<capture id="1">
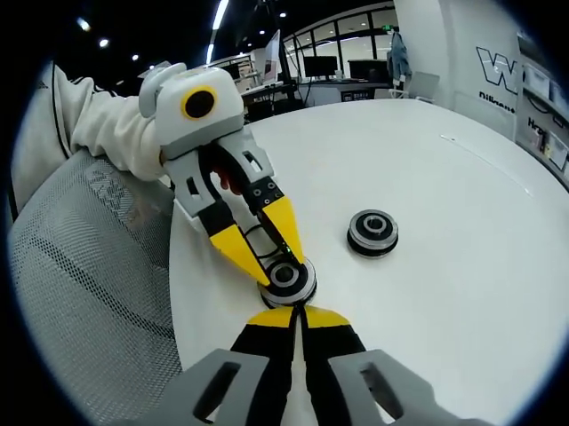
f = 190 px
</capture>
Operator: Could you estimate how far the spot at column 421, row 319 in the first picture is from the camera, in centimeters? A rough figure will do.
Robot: The camera is 9 cm from the spot at column 421, row 319 in the first picture.
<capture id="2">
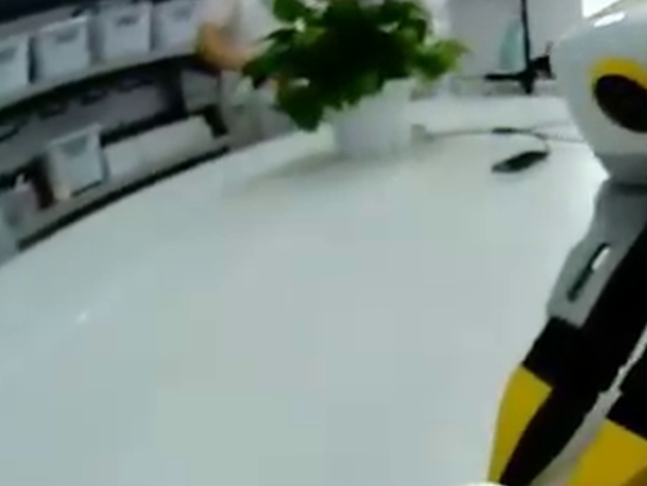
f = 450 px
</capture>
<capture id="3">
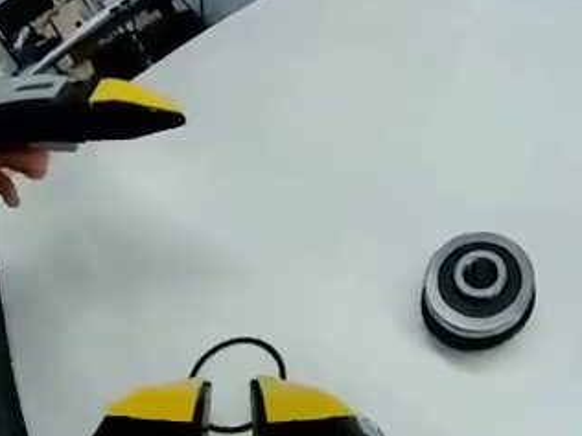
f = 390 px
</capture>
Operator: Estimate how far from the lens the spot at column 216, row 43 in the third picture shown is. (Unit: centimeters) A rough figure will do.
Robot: Depth: 51 cm.
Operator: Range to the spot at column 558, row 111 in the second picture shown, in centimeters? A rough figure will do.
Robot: Approximately 107 cm.
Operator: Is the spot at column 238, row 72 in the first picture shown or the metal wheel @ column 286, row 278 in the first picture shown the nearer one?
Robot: The closer one is the metal wheel @ column 286, row 278 in the first picture shown.
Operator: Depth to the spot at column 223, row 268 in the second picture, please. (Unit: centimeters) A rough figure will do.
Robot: I'd estimate 41 cm.
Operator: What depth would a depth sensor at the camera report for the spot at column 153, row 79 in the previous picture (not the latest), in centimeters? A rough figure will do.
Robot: Roughly 257 cm.
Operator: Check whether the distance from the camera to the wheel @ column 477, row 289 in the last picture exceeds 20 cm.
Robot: No
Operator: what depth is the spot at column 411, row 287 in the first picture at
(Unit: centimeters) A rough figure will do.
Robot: Maybe 11 cm.
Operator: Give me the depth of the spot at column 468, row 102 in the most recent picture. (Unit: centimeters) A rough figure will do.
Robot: Looks like 22 cm.
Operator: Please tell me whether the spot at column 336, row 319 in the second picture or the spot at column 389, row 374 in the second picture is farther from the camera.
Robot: The spot at column 336, row 319 in the second picture is further away.
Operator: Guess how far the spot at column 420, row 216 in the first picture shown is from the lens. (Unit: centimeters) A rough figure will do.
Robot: Around 16 cm.
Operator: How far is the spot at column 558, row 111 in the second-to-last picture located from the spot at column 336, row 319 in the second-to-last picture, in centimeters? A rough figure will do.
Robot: Roughly 109 cm in a straight line.
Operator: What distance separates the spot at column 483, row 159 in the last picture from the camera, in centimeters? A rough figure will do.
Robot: About 19 cm from the camera.
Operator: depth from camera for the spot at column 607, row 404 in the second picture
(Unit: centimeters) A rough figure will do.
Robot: The depth is 15 cm.
